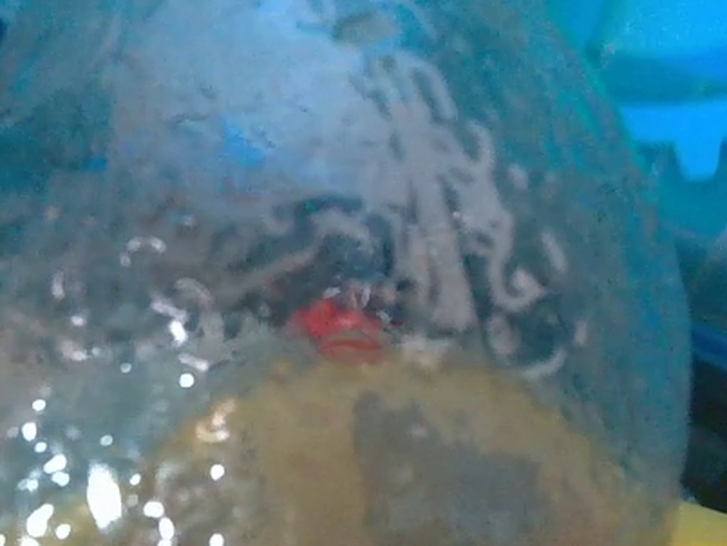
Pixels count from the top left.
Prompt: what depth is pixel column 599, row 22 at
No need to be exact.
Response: about 11 in

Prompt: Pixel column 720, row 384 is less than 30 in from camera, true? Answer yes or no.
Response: yes

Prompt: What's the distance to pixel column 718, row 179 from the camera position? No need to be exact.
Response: about 11 in

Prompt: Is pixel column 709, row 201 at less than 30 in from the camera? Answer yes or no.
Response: yes

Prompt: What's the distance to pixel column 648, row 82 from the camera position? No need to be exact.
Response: about 11 in

